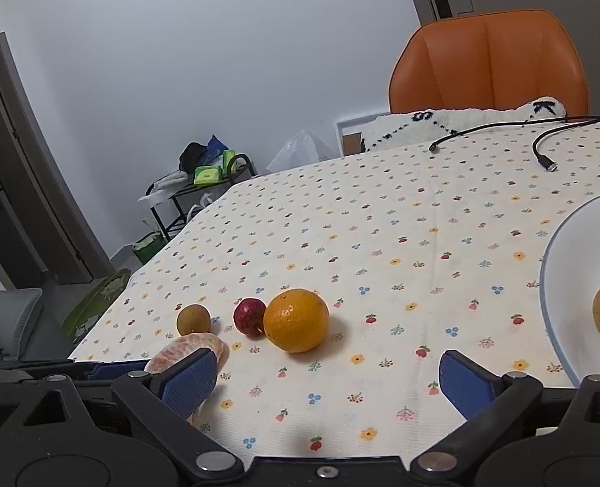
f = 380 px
Input: Depth check: is the spot at [16, 257] in front of the spot at [579, 255] from the camera's point of view?
A) No
B) Yes
Output: A
Input: From where this photo was taken, how far away is the spot at [372, 185]?
A) 18.5 cm
B) 40.3 cm
Output: B
Input: Determine whether the spot at [579, 263] is positioned farther from the camera than the spot at [409, 209].
A) No
B) Yes
Output: A
